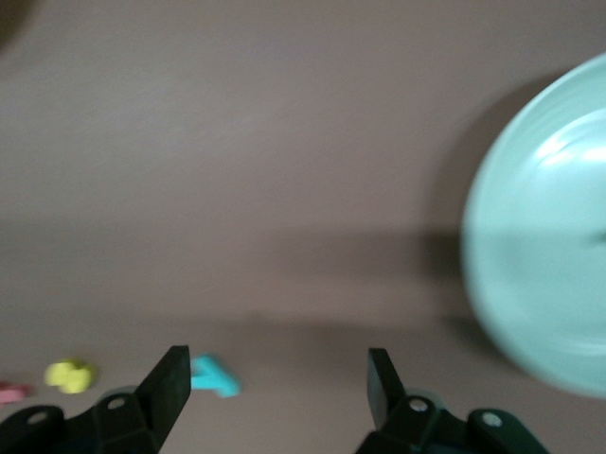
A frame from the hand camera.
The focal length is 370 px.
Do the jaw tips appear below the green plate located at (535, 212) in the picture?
Yes
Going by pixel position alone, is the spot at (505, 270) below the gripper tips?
No
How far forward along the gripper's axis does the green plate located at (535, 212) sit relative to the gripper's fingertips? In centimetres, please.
Around 6.2 cm
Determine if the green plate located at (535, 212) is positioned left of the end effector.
No
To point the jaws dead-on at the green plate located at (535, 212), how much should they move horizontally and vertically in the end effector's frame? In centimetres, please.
Right: 15.1 cm; up: 6.3 cm
